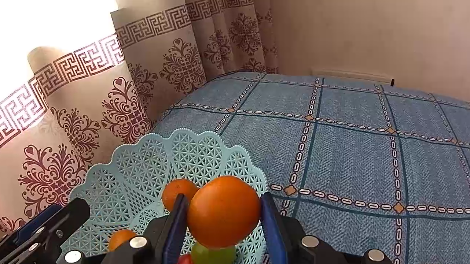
If the orange at <225, 209> had to go to where the green tomato at <210, 261> is, what would the move be in the camera's left/right, up/down and forward/back directions? Answer in centimeters.
1.1 cm to the left, 5.9 cm down, 5.2 cm forward.
Compared with 9 cm, is the orange at <225, 209> narrower? Yes or no?
Yes.
With respect to the green tomato at <210, 261>, where is the pale teal lattice basket at <123, 190> in depth from the camera: farther or closer?
Farther.
When the pale teal lattice basket at <123, 190> is moved to the green tomato at <210, 261>, does it go right or left in the photo?
Right.
Considering only the image's vertical axis, to reach the green tomato at <210, 261>, which way does the pale teal lattice basket at <123, 190> need to move?
Down.
